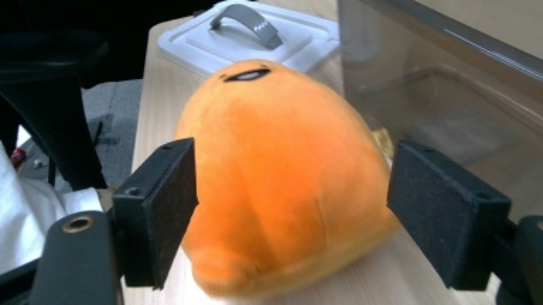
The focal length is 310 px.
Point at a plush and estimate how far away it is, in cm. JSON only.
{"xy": [293, 216], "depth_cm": 13.2}
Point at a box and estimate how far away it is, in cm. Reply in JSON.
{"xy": [460, 91], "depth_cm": 14.7}
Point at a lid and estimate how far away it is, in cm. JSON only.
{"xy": [272, 33], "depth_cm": 37.3}
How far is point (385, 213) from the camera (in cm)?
14.4
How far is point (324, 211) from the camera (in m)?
0.133
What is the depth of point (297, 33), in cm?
40.0
